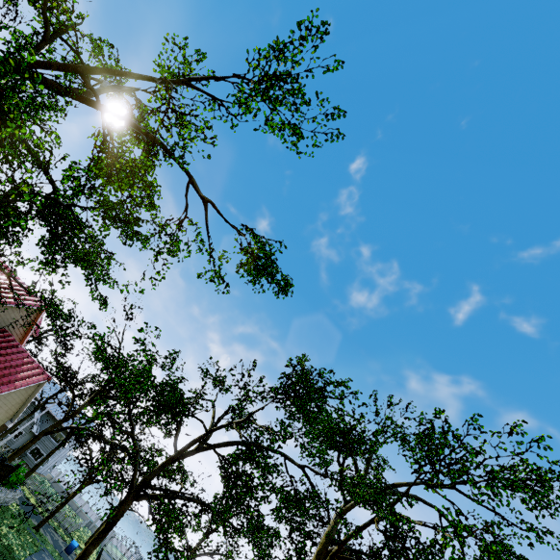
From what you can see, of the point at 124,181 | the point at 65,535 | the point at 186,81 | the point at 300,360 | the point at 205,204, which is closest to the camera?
the point at 300,360

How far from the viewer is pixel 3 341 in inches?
818

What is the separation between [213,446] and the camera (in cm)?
1397

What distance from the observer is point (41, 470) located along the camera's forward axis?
44.4 metres

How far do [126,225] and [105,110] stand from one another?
891 centimetres

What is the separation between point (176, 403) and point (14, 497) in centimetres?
1857

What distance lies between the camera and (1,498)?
1936 centimetres

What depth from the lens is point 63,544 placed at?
28228 mm

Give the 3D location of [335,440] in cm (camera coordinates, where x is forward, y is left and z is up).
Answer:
(2906, -515, -1534)

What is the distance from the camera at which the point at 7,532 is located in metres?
17.5

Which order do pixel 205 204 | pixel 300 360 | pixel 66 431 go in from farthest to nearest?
1. pixel 66 431
2. pixel 205 204
3. pixel 300 360

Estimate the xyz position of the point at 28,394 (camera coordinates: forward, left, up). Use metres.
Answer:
(20.87, 17.89, -8.09)

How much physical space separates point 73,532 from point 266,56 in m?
52.2

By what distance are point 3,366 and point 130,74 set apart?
1950 centimetres

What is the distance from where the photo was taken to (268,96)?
16.5 metres

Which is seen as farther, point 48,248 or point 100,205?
point 48,248

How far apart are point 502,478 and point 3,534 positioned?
29.3m

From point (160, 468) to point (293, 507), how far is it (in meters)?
6.58

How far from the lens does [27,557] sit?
57.7 feet

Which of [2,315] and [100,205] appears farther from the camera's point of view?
[2,315]

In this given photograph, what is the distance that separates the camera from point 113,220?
12386 millimetres

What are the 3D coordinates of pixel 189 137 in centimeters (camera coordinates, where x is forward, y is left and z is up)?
(1342, 400, 616)

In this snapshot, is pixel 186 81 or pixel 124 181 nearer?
pixel 186 81
